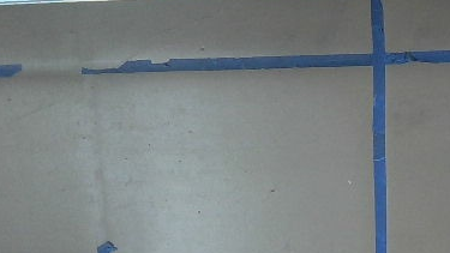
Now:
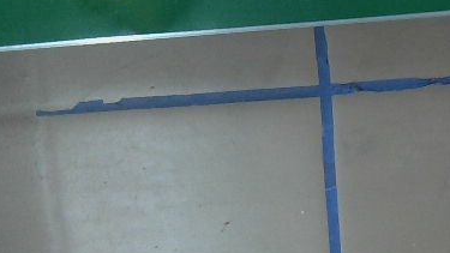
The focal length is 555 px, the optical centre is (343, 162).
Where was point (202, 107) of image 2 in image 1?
[252, 71]
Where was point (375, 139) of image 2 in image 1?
[427, 111]
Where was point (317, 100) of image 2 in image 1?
[370, 68]
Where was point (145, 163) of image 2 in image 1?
[192, 127]
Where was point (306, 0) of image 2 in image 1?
out of view
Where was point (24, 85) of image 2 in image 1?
[70, 42]
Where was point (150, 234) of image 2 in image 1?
[193, 199]
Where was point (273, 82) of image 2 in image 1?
[326, 48]
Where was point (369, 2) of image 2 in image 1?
out of view
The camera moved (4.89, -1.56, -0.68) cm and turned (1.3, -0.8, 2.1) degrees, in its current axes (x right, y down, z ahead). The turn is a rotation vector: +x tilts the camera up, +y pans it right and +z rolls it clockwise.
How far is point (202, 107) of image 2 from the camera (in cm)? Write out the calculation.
Same point in image 1: (252, 71)
Lens distortion: small
Without the rotation = (252, 71) rotated by (-1.3, 0.8, -2.1) degrees = (257, 87)
Shift in x = 257 - 202 = 55 px
Pixels from centre = 257 - 343 = -86 px
Depth = (focal length * move right - pixels from centre * move ahead) / shift = (555 * 4.89 - (-86) * (-0.68)) / 55 = (2713.95 - 58.48) / 55 = 2655.47 / 55 = 48.3 cm
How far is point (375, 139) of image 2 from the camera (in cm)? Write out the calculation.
Same point in image 1: (427, 111)
Lens distortion: small
Without the rotation = (427, 111) rotated by (-1.3, 0.8, -2.1) degrees = (433, 120)
Shift in x = 433 - 375 = 58 px
Pixels from centre = 433 - 343 = 90 px
Depth = (focal length * move right - pixels from centre * move ahead) / shift = (555 * 4.89 - 90 * (-0.68)) / 58 = (2713.95 - (-61.2)) / 58 = 2775.15 / 58 = 47.8 cm
